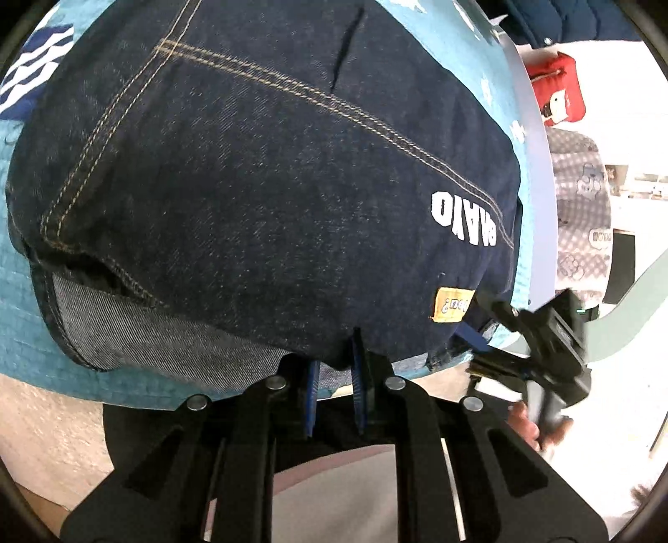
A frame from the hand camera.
Find the distance between the surface at (164,197) and the camera. Measure in m. Tell me briefly.

Depth: 0.087 m.

I'd like the distance from the camera to the surface at (180,97). Measure in m. Answer in a sentence.

I'd say 0.082 m.

In this picture, how far from the camera is the surface at (287,134), in m? Answer in a sentence.

It's about 0.111 m away.

What is the distance between the camera and the surface at (275,202), in m? Tell me briefly.

About 0.112 m from the camera.

